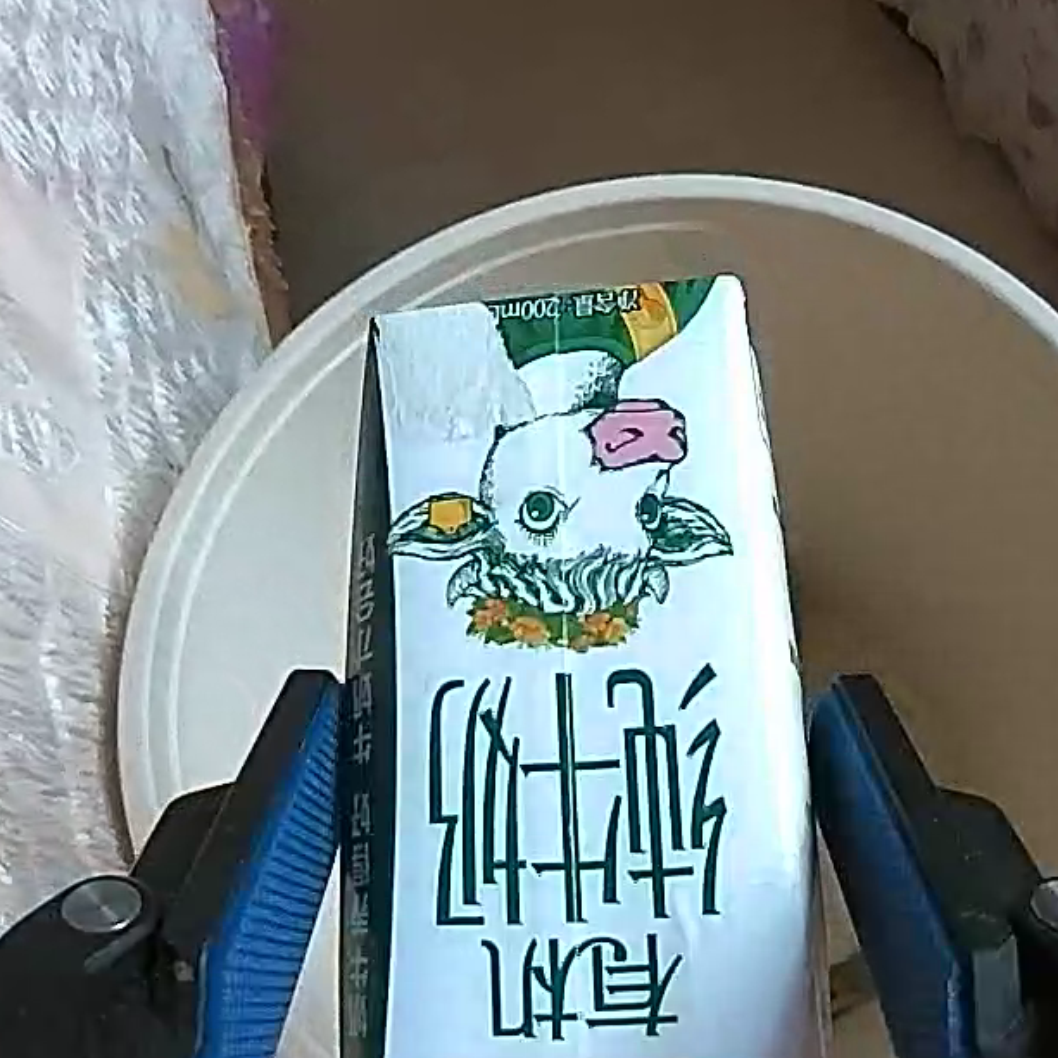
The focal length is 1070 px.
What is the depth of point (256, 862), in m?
0.082
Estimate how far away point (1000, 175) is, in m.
0.735
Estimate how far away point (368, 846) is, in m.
0.096
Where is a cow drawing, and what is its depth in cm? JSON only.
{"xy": [570, 508], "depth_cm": 11.2}
